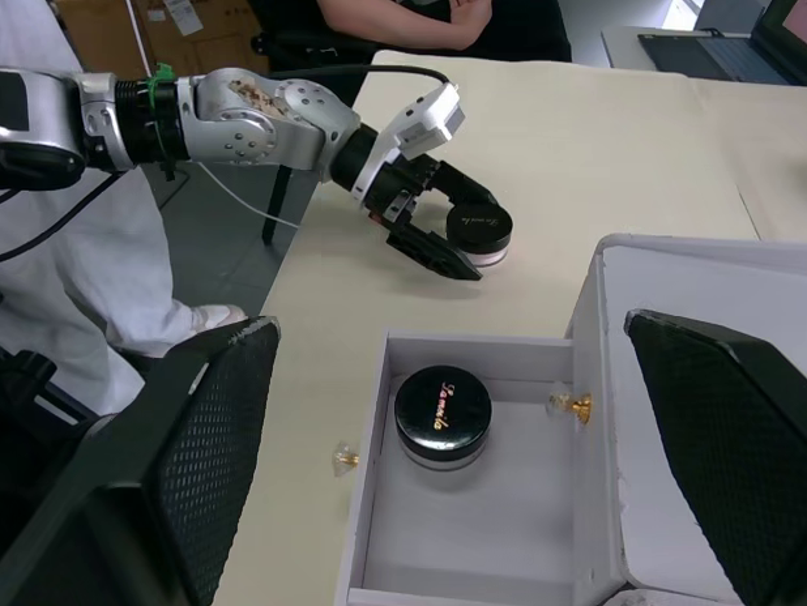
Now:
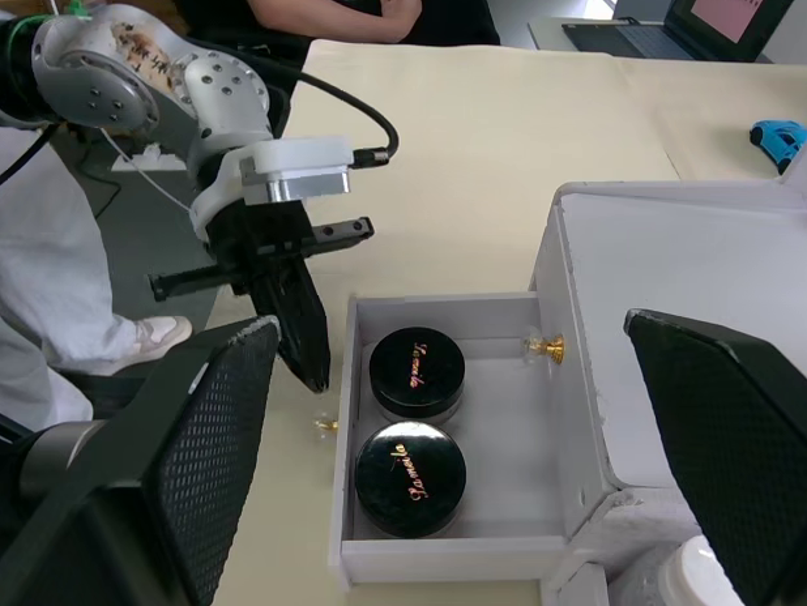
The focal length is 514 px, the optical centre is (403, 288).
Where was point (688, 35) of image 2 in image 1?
[778, 52]
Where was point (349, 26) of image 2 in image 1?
[416, 32]
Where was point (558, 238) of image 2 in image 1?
[596, 292]
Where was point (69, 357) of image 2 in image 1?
[130, 338]
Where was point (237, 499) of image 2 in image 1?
on the gripper
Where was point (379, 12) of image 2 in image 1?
[448, 18]
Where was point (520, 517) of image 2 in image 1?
[534, 575]
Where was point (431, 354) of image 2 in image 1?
[458, 396]
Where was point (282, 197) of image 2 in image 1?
moved
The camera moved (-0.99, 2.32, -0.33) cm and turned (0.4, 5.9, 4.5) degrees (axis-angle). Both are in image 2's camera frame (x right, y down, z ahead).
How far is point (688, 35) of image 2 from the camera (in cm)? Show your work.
Match in image 1: (778, 52)
Lens distortion: small
With the camera's turn undone = (778, 52) rotated by (-0.4, -5.9, -4.5) degrees = (684, 46)
Disparity in y = 46 - 35 = 11 px
Pixels from centre = 46 - 288 = -242 px
Depth = (focal length × move down - pixels from centre × move ahead) / disparity = (514 × 2.32 - (-242) × (-0.33)) / 11 = (1192.48 - 79.86) / 11 = 1112.62 / 11 = 101.1 cm
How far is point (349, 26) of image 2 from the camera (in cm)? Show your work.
Match in image 1: (416, 32)
Lens distortion: small
With the camera's turn undone = (416, 32) rotated by (-0.4, -5.9, -4.5) degrees = (343, 37)
Disparity in y = 37 - 26 = 11 px
Pixels from centre = 37 - 288 = -251 px
Depth = (focal length × move down - pixels from centre × move ahead) / disparity = (514 × 2.32 - (-251) × (-0.33)) / 11 = (1192.48 - 82.83) / 11 = 1109.65 / 11 = 100.9 cm
